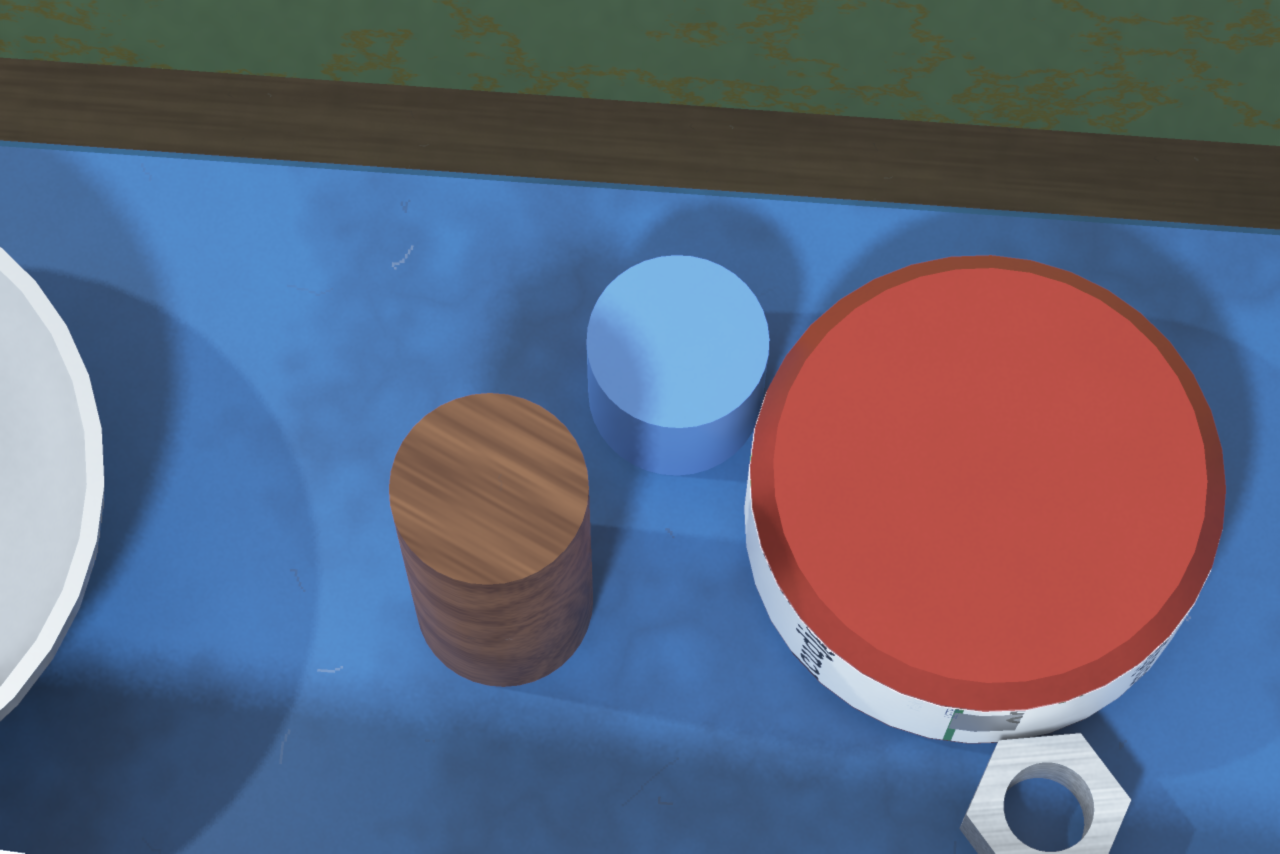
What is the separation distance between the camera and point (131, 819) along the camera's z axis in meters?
0.602

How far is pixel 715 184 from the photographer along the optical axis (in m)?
1.458

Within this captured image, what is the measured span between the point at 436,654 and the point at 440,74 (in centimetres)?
87.3

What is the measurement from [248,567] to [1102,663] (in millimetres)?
160

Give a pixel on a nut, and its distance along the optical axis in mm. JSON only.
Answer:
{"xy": [1055, 765], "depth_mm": 593}

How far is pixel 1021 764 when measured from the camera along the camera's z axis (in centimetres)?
59.1

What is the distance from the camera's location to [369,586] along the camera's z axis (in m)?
0.615

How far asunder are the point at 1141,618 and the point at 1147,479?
0.026m

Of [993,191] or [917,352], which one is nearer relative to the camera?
[917,352]

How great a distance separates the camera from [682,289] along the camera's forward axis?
1.974 feet

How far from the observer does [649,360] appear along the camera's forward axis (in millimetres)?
597

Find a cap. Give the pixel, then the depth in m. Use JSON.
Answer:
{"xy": [676, 364], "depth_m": 0.597}

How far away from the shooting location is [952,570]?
1.903ft

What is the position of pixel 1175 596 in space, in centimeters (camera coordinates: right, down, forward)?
(9.4, 3.0, 58.0)

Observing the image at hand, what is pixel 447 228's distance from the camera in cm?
63.7

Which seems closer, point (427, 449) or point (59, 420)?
point (427, 449)

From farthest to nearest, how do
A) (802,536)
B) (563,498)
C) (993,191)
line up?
(993,191), (802,536), (563,498)

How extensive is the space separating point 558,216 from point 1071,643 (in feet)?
0.443

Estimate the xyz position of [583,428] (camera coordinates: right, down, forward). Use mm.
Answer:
(-11, 0, 625)
